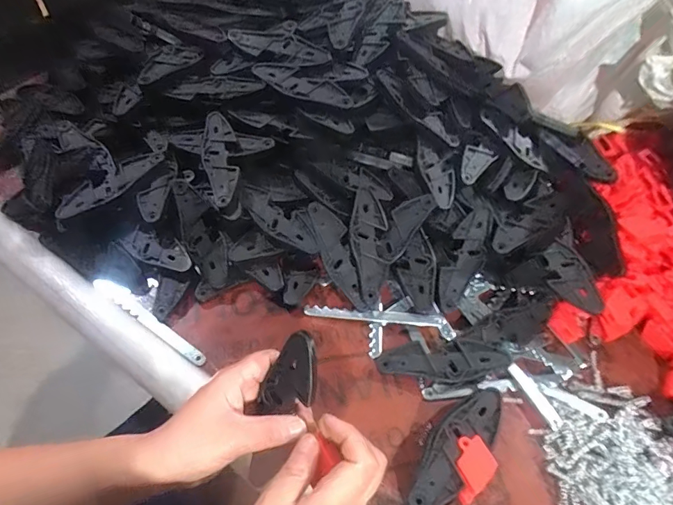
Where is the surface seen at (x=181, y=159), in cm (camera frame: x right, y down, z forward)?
(-18.1, -10.8, 49.2)

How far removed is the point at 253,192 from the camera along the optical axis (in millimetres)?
478

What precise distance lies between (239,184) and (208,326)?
15.4 cm

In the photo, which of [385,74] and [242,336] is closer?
[242,336]

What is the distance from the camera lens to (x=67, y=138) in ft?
1.737

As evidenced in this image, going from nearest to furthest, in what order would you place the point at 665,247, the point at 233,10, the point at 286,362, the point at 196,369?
the point at 286,362 → the point at 196,369 → the point at 665,247 → the point at 233,10

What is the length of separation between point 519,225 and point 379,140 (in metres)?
0.183

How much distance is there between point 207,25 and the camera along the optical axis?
56.6cm

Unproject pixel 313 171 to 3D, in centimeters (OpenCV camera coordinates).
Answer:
(-2.8, -9.3, 49.4)

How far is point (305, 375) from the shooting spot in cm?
33.3

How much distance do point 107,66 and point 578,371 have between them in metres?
0.678

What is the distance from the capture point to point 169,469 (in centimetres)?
30.0

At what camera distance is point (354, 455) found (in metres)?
0.279

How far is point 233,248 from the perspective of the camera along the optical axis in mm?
460

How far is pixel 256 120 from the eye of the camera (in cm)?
49.2

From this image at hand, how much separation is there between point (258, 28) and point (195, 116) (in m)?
0.142

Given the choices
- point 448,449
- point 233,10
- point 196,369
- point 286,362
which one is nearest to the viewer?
point 286,362

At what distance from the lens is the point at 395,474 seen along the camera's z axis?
39.0 cm

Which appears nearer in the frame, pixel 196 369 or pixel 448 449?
pixel 448 449

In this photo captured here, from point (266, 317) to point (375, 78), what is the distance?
305mm

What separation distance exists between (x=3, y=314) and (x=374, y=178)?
142.6 cm

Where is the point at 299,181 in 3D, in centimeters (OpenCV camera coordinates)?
(-4.3, -8.2, 49.4)

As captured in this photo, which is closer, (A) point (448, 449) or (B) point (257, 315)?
(A) point (448, 449)
